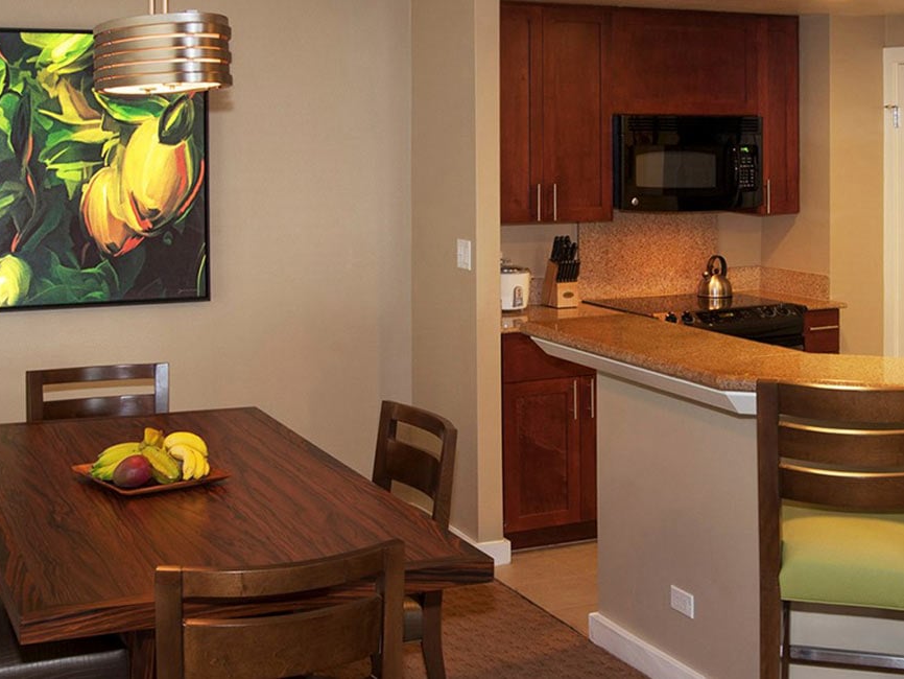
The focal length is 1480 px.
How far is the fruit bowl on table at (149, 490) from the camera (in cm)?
356.6
